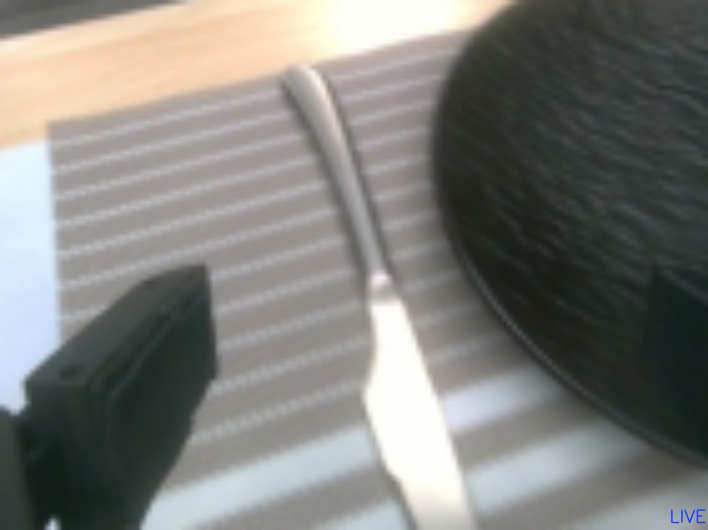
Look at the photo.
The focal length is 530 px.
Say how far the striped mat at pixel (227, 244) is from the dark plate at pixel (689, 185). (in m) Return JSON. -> {"value_m": 0.162}
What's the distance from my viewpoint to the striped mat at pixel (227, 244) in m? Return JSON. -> {"value_m": 0.186}
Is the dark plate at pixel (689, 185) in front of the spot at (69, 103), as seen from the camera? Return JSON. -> {"value": true}
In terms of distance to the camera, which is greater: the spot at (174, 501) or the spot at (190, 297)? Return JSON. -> {"value": "spot at (174, 501)"}
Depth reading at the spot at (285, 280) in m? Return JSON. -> {"value_m": 0.178}
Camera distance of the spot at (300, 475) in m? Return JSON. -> {"value_m": 0.150}
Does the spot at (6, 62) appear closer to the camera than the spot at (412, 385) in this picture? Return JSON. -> {"value": false}
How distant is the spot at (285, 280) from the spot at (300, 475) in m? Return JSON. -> {"value_m": 0.062}
